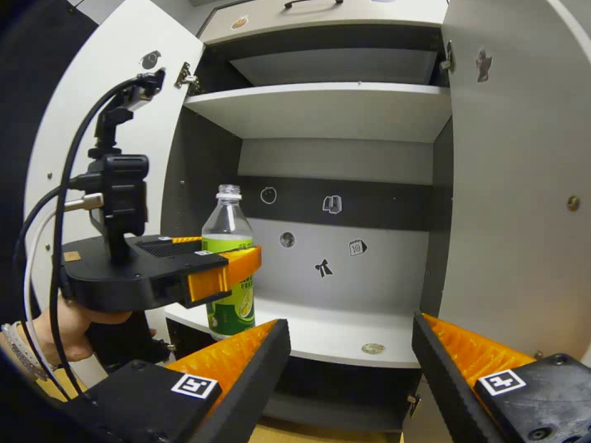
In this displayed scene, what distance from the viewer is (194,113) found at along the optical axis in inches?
18.45

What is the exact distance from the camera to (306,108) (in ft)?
1.41

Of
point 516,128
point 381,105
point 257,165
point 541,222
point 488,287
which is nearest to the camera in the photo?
point 541,222

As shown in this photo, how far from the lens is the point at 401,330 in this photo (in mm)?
435

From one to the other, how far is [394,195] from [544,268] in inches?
18.20

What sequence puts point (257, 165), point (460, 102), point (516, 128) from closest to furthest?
point (516, 128), point (460, 102), point (257, 165)

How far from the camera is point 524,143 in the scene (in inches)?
4.68

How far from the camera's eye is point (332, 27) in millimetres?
350

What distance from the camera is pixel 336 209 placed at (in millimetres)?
582

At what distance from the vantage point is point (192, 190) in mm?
515

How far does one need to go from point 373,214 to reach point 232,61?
528 millimetres

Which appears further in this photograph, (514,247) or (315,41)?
(315,41)

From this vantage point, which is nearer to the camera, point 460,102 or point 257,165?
point 460,102

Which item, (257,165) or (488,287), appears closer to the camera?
(488,287)

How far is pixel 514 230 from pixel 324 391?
23.30 inches

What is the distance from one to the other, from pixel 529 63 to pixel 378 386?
725 millimetres

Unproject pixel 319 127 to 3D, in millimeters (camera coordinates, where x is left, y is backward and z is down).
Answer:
(-45, -518, -220)

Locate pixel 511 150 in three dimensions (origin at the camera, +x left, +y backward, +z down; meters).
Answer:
(-0.154, -0.139, -0.057)

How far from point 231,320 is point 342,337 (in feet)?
0.84

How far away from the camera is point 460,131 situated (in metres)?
0.26

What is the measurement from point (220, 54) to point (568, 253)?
2.162 feet

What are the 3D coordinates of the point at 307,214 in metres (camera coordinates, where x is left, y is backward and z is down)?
(-0.026, -0.602, -0.017)

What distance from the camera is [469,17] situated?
16.2 centimetres
